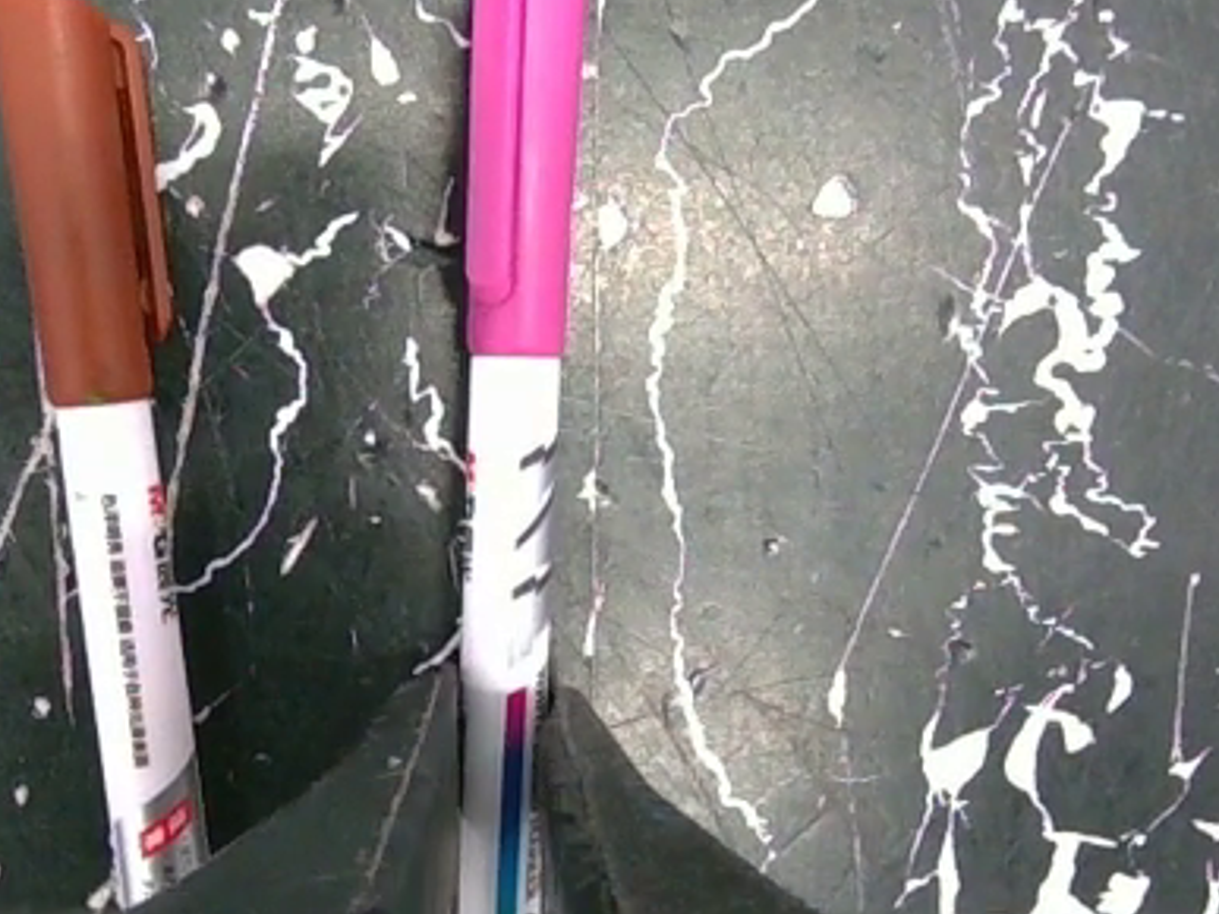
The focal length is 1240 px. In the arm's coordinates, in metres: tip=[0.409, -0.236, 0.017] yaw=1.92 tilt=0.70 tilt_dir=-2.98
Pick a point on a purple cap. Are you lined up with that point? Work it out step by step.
Purple cap: at (527, 23)
Spot straight below the gripper: (495, 707)
Offset right in the picture ≈ 0.002 m
Offset up in the picture ≈ 0.075 m
Picture right, in the arm's axes = (cos(yaw), sin(yaw)) = (cos(1.92), sin(1.92)) = (-0.342, 0.940)
Picture up, in the arm's axes = (-sin(yaw), cos(yaw)) = (-0.940, -0.342)
Move = offset right × picture right + offset up × picture up = 0.002 × (-0.342, 0.940) + 0.075 × (-0.940, -0.342) = (-0.071, -0.024) m
Target = tip + move = (0.409, -0.236) + (-0.071, -0.024) = (0.338, -0.260) m
Distance to move = √((-0.071)² + (-0.024)²) = 0.075 m
Lined up (within 0.02 m)? 0.075 ≥ 0.02, so no
